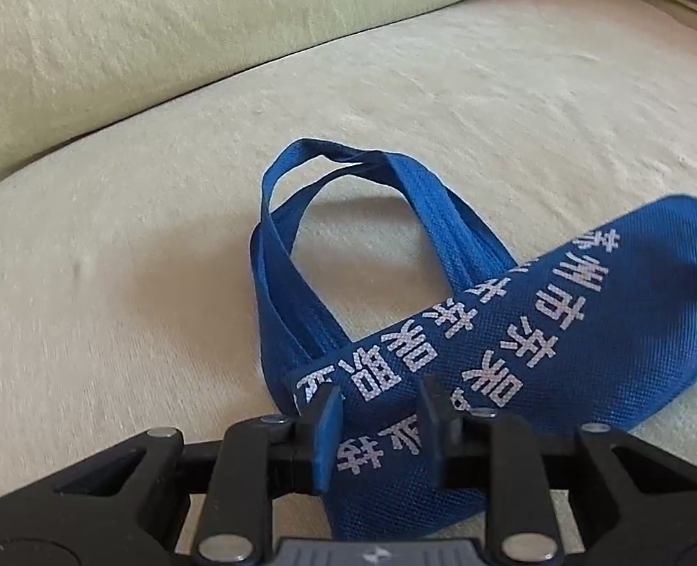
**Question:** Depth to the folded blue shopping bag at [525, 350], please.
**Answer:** 16.9 cm

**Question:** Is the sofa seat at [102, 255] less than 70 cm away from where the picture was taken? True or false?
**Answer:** true

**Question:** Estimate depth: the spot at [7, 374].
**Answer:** 25.0 cm

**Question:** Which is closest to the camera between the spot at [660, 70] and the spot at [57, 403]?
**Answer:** the spot at [57, 403]

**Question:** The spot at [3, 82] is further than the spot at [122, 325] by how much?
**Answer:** 9.2 cm

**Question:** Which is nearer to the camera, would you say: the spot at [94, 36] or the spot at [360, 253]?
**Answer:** the spot at [360, 253]

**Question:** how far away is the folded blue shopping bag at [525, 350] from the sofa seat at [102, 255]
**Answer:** 26.0 cm

